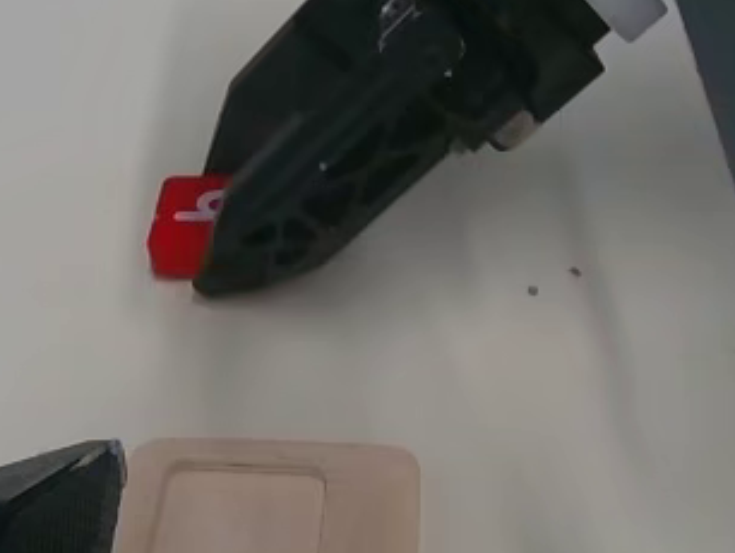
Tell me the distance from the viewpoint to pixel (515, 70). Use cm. 20.0
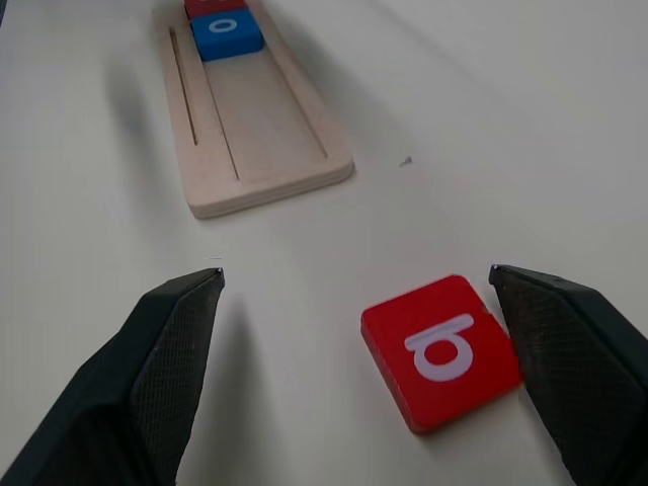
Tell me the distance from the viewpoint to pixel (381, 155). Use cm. 16.6
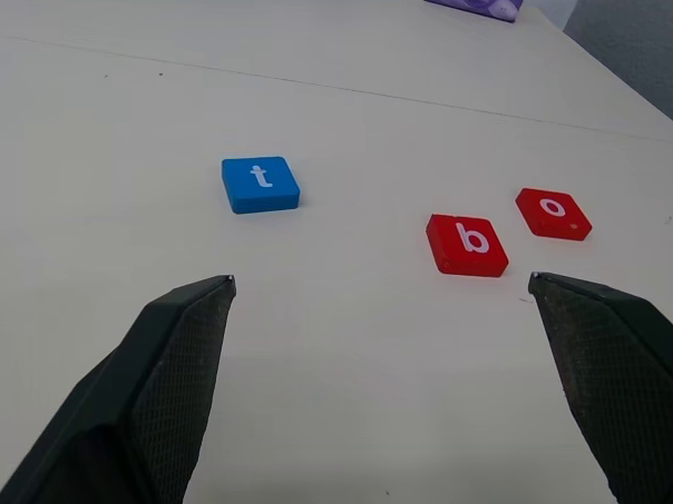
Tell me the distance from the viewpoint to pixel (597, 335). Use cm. 7.8
